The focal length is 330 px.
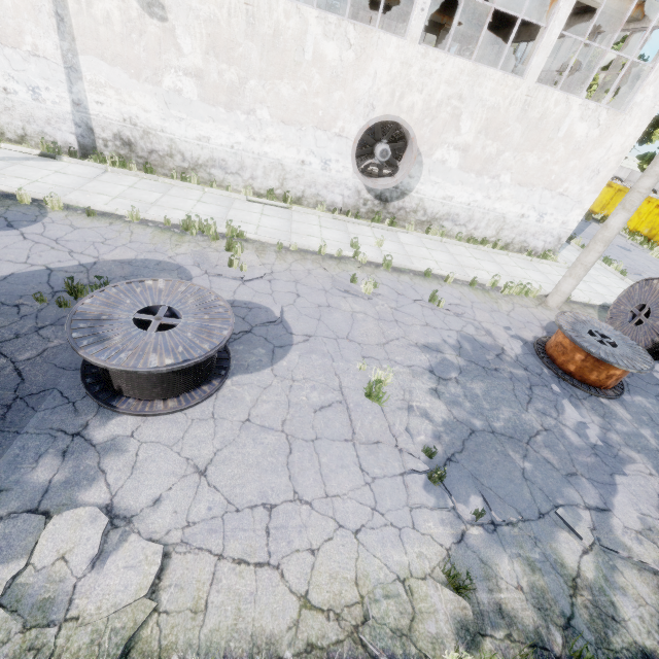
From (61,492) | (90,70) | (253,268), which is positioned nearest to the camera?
(61,492)

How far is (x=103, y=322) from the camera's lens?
14.3 feet

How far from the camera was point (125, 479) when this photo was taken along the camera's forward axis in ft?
12.4

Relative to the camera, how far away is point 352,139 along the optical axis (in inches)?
443

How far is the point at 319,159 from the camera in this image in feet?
37.9

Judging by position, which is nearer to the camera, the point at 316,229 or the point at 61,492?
the point at 61,492

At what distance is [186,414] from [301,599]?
2622 mm

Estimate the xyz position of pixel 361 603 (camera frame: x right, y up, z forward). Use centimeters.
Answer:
(33, -282, 338)

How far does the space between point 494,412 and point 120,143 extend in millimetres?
13440

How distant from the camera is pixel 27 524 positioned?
321 cm

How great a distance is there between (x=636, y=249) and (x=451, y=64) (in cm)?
1945

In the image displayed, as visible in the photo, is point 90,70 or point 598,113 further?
point 598,113

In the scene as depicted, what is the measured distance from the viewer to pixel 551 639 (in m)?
3.52

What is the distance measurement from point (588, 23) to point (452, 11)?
12.6 metres

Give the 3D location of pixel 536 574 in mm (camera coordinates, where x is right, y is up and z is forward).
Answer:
(2531, -2983, 4020)

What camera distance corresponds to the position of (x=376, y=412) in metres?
5.37

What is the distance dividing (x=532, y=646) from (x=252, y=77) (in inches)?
534

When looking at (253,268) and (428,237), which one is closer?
(253,268)

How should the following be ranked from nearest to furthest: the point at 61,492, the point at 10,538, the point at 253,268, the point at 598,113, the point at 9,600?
the point at 9,600
the point at 10,538
the point at 61,492
the point at 253,268
the point at 598,113

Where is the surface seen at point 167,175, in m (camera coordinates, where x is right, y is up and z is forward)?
(-5.69, 5.41, 11.57)

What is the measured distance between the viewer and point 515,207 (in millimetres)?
13109

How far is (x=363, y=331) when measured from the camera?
7.12 m

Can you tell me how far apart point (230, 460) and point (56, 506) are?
1.77m
